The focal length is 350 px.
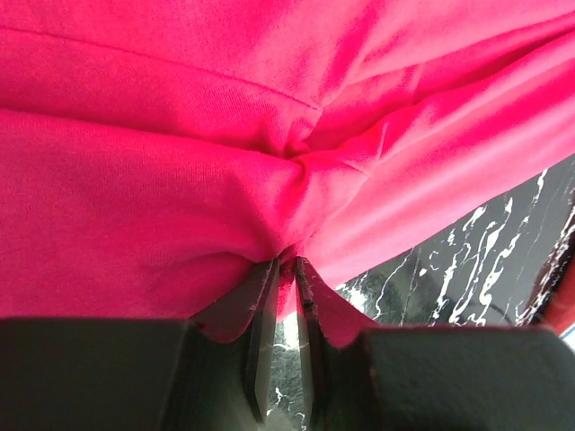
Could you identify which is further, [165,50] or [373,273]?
[373,273]

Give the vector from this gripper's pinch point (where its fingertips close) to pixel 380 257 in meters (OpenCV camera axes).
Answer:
(0.051, 0.001, 0.039)

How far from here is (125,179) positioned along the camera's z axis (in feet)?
0.327

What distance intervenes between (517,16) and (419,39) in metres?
0.059

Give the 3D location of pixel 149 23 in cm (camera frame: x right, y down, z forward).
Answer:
(-3.5, -5.0, 8.8)

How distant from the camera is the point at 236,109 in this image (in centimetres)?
10.9

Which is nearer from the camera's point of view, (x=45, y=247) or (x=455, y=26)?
(x=45, y=247)

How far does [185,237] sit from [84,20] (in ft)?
0.213

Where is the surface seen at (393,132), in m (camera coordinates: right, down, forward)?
(0.041, -0.034, 0.138)

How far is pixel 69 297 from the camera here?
0.367 feet

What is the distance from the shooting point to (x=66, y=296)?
11.1 cm

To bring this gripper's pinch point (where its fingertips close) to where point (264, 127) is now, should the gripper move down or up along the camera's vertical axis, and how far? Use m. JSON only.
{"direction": "up", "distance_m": 0.050}

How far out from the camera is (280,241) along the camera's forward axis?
12.7 centimetres

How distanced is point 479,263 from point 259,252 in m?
0.227

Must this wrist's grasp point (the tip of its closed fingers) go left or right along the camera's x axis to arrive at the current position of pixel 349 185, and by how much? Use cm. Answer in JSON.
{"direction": "right", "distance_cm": 2.5}

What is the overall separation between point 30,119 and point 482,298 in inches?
14.02

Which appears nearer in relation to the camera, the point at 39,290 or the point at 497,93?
the point at 39,290

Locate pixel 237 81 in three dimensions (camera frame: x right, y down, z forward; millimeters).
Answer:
(-15, -41, 104)

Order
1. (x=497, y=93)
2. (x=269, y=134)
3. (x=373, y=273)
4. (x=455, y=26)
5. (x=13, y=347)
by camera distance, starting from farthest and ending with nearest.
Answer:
(x=373, y=273) → (x=497, y=93) → (x=455, y=26) → (x=269, y=134) → (x=13, y=347)

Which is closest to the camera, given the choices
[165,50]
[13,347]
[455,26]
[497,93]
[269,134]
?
[13,347]

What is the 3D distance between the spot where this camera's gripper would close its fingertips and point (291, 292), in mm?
13

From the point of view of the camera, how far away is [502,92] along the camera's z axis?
0.164 m

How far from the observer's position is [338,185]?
0.129 metres

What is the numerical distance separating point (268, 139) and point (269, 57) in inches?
1.01

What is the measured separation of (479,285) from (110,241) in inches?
11.85

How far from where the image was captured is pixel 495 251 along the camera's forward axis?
28.8 cm

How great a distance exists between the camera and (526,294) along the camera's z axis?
393 mm
